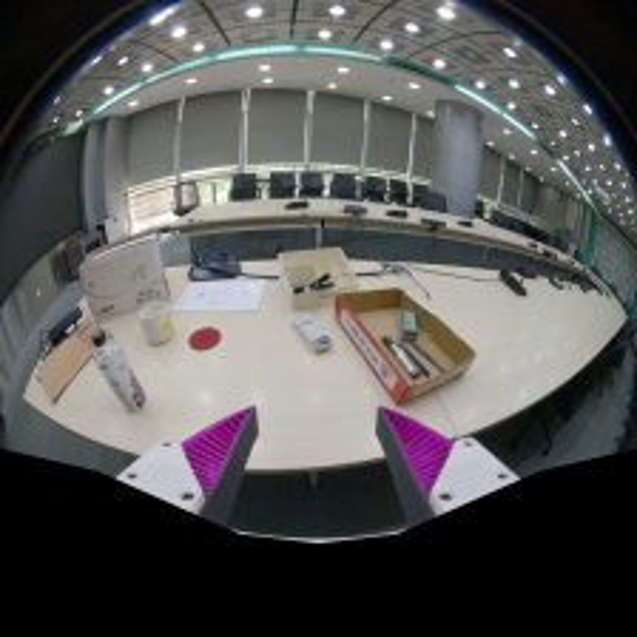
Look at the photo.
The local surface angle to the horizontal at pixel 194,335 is 0 degrees.
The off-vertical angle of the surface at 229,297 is 89 degrees.
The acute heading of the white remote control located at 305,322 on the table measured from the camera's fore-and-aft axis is 28 degrees.
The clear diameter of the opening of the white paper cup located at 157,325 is 7.5 cm.
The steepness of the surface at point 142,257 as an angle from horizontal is 87 degrees.
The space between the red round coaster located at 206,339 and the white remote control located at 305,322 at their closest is 20.1 cm.
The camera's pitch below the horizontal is 35 degrees.
